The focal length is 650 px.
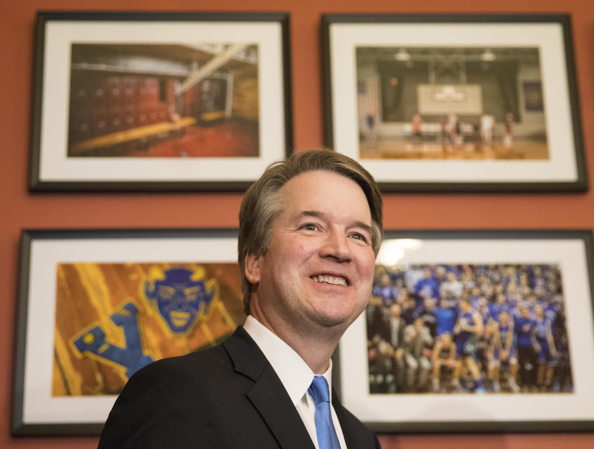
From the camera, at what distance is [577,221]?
7.82ft

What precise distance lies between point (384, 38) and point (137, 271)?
50.0 inches

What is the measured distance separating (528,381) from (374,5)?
5.02ft

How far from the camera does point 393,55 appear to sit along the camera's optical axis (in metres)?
2.47

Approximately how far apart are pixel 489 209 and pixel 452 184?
0.58ft

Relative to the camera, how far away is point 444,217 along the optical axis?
2369 mm

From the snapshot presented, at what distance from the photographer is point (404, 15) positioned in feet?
8.20

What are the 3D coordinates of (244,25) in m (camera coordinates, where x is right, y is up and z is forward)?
(-0.20, 0.76, 2.45)

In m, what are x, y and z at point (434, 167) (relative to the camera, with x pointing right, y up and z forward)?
(0.51, 0.21, 2.38)

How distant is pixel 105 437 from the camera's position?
4.28ft

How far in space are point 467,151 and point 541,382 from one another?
86 cm

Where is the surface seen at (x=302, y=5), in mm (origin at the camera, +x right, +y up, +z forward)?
(23, 854, 2525)

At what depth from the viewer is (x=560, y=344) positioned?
2.27 m

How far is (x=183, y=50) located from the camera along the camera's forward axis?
241 centimetres

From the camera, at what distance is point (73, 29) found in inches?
94.3

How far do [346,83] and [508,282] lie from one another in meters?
0.94

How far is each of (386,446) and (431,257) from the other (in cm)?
66

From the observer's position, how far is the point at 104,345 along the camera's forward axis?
214cm
